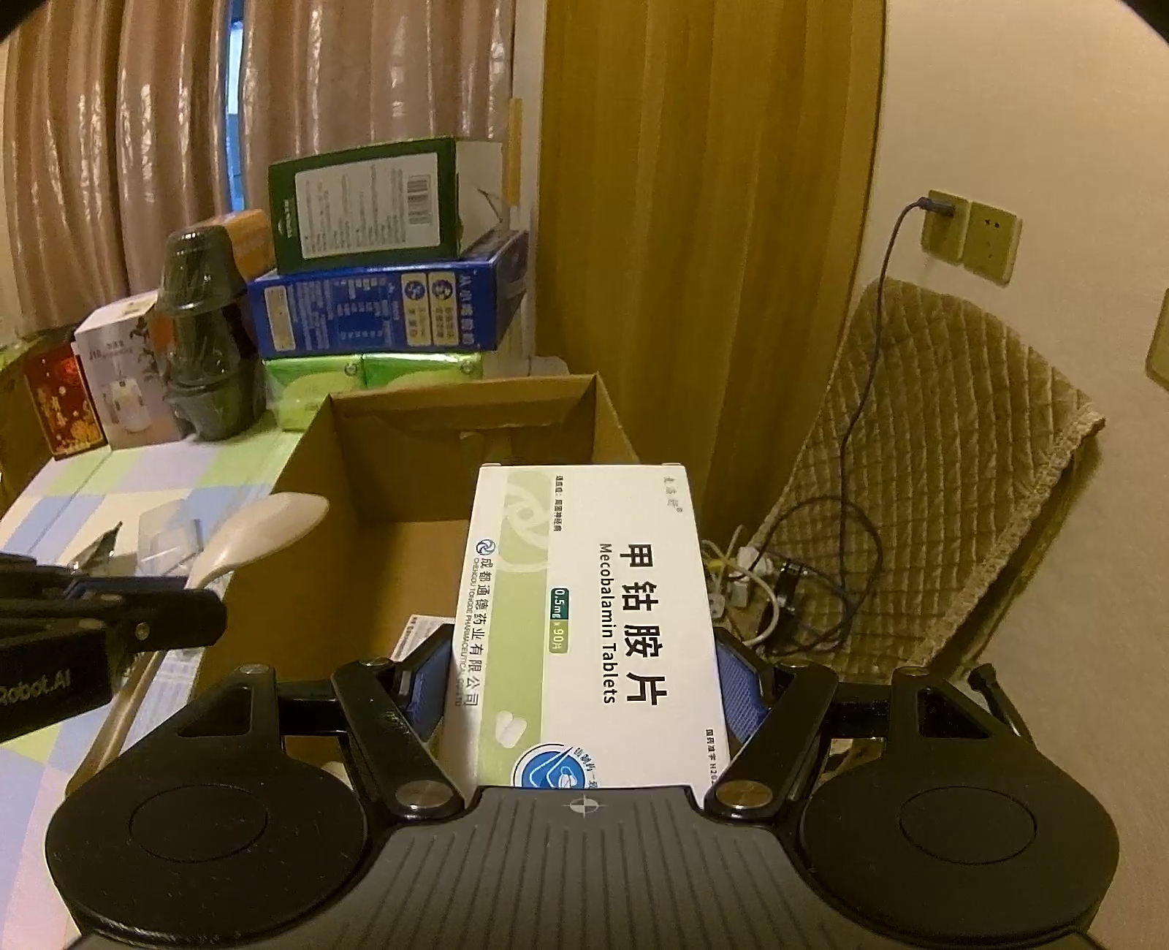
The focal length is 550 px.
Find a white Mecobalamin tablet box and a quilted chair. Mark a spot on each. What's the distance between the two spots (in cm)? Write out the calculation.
White Mecobalamin tablet box: at (592, 607), depth ~ 13.2 cm
Quilted chair: at (943, 468), depth ~ 53.6 cm
Difference in the image plane ~ 42.2 cm
Depth difference = 53.6 - 13.2 = 40.4 cm
Straight-line distance = sqrt(difference in the image plane**2 + depth difference**2) = sqrt(42.2**2 + 40.4**2) = 58.4 cm
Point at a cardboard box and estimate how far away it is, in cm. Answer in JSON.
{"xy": [410, 432], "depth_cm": 40.7}
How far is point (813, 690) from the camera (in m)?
0.083
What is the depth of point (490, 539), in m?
0.146
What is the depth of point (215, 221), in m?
0.467
